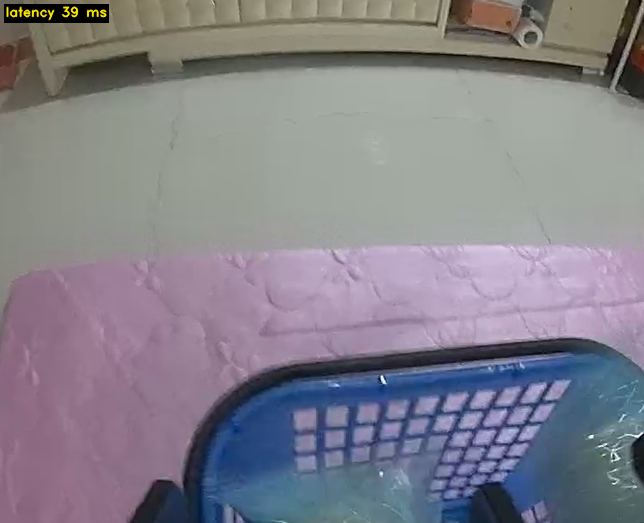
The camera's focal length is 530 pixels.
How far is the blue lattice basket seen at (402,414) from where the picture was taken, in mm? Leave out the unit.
184
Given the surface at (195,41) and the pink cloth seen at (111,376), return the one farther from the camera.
surface at (195,41)
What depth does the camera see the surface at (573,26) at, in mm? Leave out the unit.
1324
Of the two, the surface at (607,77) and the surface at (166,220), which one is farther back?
surface at (607,77)
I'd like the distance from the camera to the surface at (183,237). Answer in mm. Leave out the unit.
960
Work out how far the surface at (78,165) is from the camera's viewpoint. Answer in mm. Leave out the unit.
1100
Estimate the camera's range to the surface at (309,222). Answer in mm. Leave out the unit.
990
